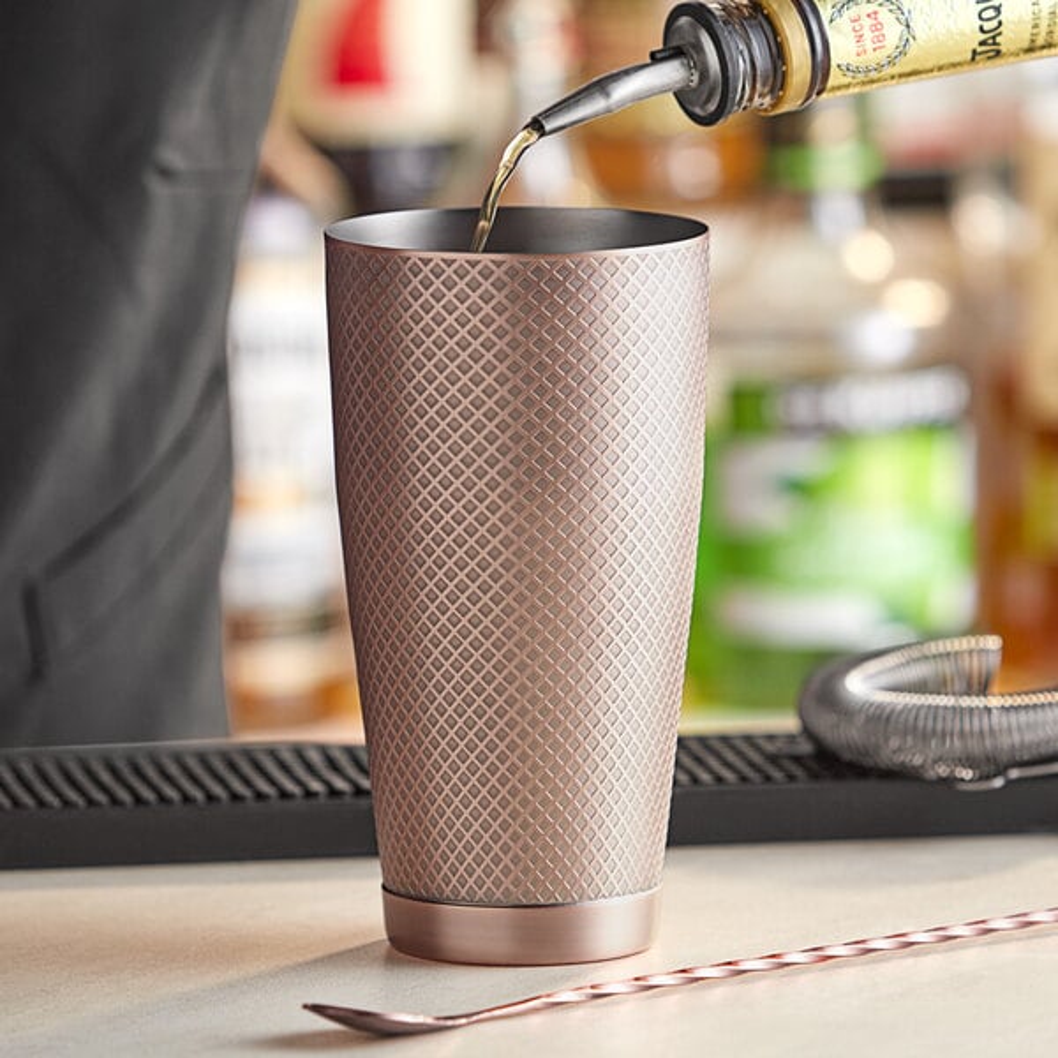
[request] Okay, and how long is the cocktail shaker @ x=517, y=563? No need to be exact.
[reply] It's 16 cm long.
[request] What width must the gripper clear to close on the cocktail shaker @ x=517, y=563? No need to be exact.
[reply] It measures about 8 cm.
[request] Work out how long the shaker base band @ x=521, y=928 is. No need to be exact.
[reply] About 6 cm, I think.
